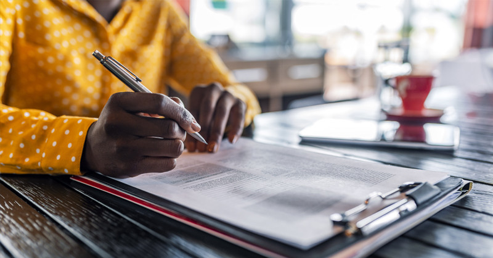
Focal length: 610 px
**How long is it, the tablet located at (383, 133)?**
20.7 cm

**How much jaw opening does the pen located at (129, 79) require?**
1.2 cm

**Which has the larger distance to the camera, the clipboard clip located at (387, 212) or the pen located at (129, 79)?**
the pen

**How much does the paper measure along its longest side?**
27.6 cm

